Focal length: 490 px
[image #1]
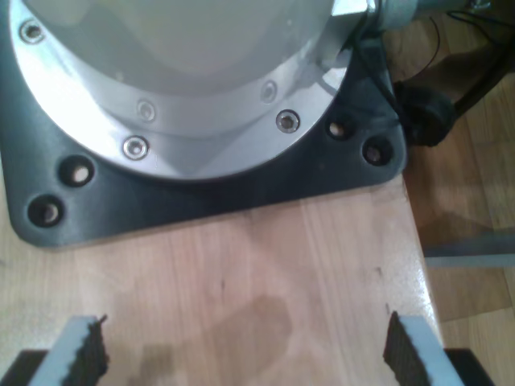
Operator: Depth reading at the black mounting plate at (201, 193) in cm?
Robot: Approximately 17.9 cm
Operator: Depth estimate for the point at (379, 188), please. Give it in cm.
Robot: Approximately 19.0 cm
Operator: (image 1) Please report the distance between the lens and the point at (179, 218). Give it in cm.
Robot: Approximately 17.7 cm
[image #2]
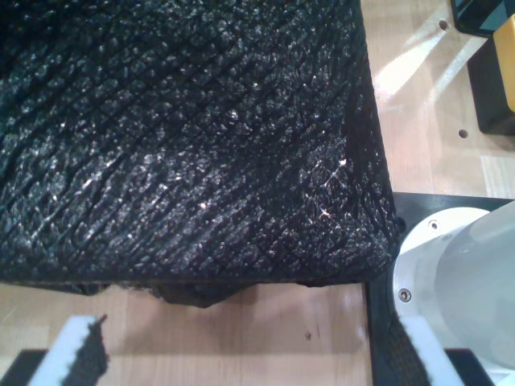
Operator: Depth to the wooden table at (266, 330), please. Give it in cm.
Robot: Approximately 30.5 cm
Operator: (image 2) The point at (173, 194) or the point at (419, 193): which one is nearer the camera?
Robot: The point at (173, 194)
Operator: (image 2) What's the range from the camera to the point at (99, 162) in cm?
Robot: Approximately 21.6 cm
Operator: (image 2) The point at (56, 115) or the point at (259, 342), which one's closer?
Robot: The point at (56, 115)
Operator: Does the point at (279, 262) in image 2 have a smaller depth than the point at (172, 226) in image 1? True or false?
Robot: False
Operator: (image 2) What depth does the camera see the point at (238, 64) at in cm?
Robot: Approximately 25.2 cm
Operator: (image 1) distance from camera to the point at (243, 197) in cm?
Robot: Approximately 18.0 cm
